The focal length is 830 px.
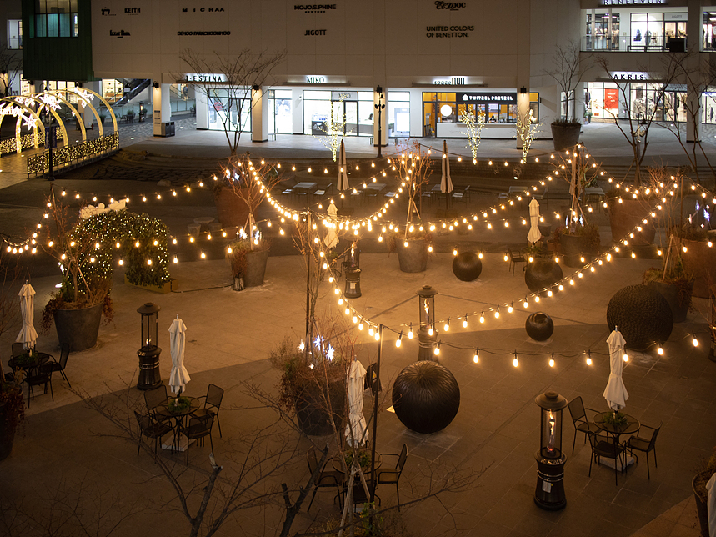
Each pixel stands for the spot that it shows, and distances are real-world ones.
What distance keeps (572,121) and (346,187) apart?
671 inches

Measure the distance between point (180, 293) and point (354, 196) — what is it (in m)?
11.3

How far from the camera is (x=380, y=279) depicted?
1917cm

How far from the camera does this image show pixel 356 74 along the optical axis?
3904 cm

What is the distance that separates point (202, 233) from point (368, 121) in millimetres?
21384

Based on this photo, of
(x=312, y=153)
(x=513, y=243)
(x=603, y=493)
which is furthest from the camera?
(x=312, y=153)

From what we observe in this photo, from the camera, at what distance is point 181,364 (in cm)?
1176

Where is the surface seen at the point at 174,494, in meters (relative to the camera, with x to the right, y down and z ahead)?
(-2.27, 2.81, 10.20)

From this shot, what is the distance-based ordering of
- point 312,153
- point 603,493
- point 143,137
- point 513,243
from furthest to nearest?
point 143,137
point 312,153
point 513,243
point 603,493

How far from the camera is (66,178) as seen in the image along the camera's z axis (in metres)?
33.1

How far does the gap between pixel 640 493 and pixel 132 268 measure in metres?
11.9

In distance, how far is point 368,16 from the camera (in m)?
38.1

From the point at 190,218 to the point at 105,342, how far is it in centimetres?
1050

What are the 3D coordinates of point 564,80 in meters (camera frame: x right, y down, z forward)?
(9.65, -8.78, 38.79)

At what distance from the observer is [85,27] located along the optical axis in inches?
1685

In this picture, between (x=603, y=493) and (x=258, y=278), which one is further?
(x=258, y=278)

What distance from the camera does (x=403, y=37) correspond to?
37892mm

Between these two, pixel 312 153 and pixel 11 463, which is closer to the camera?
pixel 11 463

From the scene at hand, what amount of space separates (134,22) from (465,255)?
29.5 m

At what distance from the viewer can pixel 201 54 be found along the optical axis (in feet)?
134

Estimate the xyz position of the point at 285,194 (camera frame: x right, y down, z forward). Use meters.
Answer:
(-2.50, -2.54, 28.46)

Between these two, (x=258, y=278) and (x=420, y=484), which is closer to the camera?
(x=420, y=484)

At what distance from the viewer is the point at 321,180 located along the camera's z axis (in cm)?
3251
